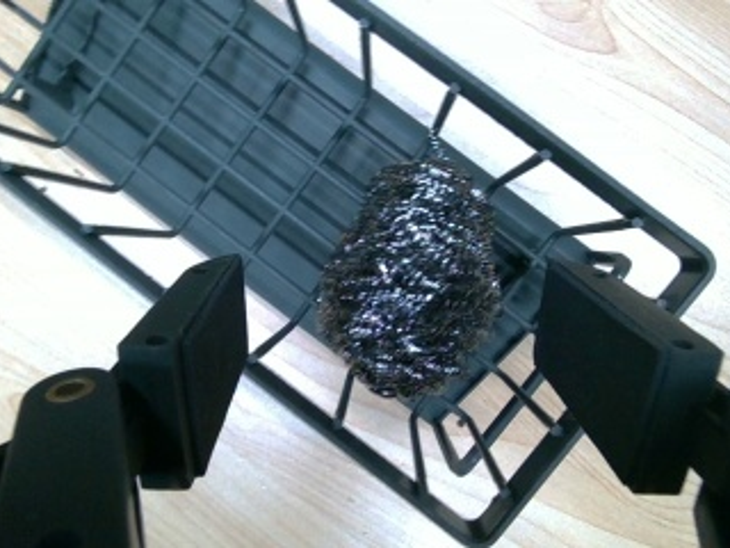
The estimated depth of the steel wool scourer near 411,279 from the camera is 5.0 inches.
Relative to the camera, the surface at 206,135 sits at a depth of 7.7 inches.
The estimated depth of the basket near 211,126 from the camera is 7.6 inches.
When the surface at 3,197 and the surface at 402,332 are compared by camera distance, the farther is the surface at 3,197.
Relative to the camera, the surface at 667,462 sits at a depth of 2.9 inches.
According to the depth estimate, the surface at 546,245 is 7.1 inches from the camera.
